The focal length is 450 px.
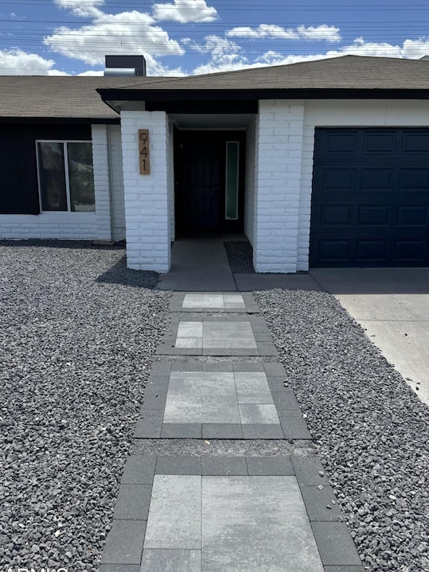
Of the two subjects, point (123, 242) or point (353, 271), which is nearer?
point (353, 271)

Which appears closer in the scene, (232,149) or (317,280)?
(317,280)

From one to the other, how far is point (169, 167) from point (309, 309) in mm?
4185

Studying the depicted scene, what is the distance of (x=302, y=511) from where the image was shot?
2352 mm

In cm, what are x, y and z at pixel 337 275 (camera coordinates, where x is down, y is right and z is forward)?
(-17, 196, 725)

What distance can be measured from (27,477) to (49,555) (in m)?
0.59

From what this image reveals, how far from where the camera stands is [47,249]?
30.1ft

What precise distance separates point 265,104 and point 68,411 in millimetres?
5424

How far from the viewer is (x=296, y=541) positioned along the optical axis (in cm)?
215

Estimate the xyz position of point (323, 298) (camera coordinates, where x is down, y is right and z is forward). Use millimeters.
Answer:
(163, 1429, 5980)

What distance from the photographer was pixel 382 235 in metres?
7.62

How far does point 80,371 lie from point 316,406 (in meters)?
1.90

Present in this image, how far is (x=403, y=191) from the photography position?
746cm

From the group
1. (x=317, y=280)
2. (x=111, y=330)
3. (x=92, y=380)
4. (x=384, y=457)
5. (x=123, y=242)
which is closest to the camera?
(x=384, y=457)

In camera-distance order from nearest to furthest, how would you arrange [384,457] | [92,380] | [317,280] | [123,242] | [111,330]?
[384,457] → [92,380] → [111,330] → [317,280] → [123,242]

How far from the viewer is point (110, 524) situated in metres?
2.21

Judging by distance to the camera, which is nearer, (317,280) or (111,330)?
(111,330)

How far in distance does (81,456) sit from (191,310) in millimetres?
2985

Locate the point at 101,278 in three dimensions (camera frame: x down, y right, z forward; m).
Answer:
(-0.12, -1.72, 6.87)

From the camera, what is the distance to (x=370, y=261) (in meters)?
7.71

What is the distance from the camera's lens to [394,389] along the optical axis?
11.9ft

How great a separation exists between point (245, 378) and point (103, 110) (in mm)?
7969

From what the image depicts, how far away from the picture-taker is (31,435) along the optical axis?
2881mm
